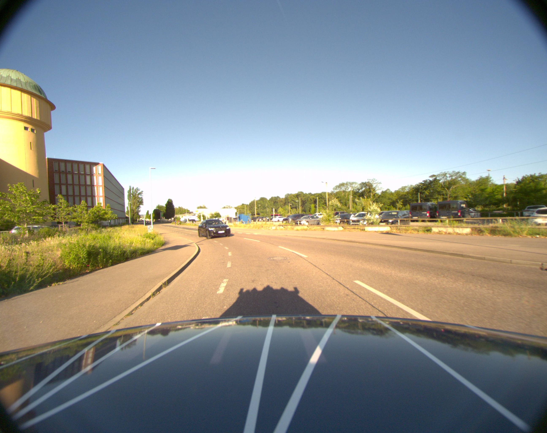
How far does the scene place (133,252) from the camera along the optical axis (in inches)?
322

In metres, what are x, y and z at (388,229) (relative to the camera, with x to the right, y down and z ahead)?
(8.19, 0.76, 13.80)

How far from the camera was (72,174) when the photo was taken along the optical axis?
193 feet

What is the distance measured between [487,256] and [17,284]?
41.8ft

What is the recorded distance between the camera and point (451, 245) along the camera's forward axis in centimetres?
848

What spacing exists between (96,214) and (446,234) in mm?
47633

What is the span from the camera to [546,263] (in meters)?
5.35

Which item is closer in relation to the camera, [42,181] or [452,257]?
[452,257]

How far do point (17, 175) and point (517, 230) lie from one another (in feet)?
257

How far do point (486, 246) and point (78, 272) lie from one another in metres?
14.5

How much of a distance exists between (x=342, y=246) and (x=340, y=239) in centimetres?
208

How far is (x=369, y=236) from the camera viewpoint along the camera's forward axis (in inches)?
512

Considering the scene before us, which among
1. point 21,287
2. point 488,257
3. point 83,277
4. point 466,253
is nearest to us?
point 21,287

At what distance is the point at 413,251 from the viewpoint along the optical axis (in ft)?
25.8

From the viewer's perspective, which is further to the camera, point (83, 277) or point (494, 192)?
point (494, 192)

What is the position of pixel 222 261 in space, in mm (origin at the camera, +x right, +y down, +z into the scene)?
(-2128, 1712, 7774)

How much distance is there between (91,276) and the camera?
5.74 metres

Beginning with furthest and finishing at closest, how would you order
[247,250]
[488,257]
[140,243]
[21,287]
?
[140,243] > [247,250] > [488,257] > [21,287]

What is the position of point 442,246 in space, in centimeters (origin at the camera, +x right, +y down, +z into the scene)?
(742, 121, 847)

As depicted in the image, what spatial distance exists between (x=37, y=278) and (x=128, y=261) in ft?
8.87

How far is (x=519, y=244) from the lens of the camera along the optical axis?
7997 millimetres

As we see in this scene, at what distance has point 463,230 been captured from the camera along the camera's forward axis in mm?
10768

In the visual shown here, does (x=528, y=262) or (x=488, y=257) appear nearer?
(x=528, y=262)
